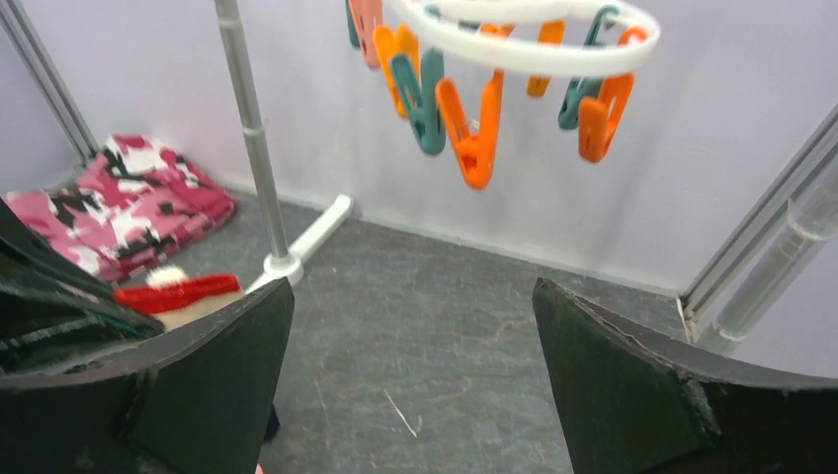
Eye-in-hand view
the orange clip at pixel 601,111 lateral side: right
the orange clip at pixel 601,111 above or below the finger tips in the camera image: above
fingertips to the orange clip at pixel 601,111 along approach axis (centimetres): 10.0
